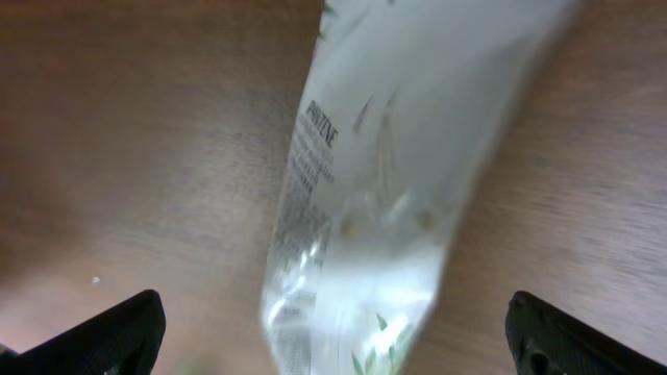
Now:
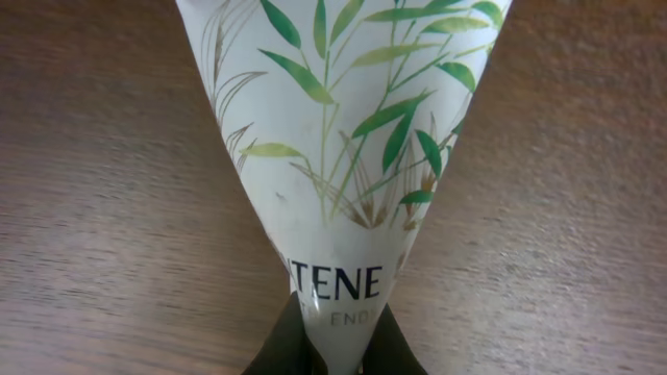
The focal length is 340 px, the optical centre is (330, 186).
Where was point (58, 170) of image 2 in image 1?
[184, 151]
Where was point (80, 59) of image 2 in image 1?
[189, 69]
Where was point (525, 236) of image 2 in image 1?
[586, 227]
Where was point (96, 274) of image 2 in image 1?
[216, 227]
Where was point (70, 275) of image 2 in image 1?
[199, 226]
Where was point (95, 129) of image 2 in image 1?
[204, 121]
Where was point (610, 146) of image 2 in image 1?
out of view
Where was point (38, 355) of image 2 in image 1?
[187, 277]
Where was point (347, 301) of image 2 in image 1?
moved
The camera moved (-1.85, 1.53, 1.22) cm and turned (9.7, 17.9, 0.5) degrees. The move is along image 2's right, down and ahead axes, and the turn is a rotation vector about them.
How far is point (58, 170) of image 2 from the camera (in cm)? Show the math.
In image 1: (184, 151)
Lens distortion: small
Corrected for the turn = (184, 151) rotated by (-9.7, -17.9, -0.5) degrees = (34, 210)
Shift in y = 210 - 170 = 40 px
Pixels from centre = 210 - 186 = 24 px
Depth = (focal length * move down - pixels from centre * move ahead) / shift = (340 * 1.53 - 24 * 1.22) / 40 = (520.2 - 29.28) / 40 = 490.92 / 40 = 12.3 cm
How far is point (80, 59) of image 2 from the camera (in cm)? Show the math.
In image 1: (189, 69)
Lens distortion: small
Corrected for the turn = (189, 69) rotated by (-9.7, -17.9, -0.5) degrees = (51, 116)
Shift in y = 116 - 59 = 57 px
Pixels from centre = 116 - 186 = -70 px
Depth = (focal length * move down - pixels from centre * move ahead) / shift = (340 * 1.53 - (-70) * 1.22) / 57 = (520.2 - (-85.4)) / 57 = 605.6 / 57 = 10.6 cm
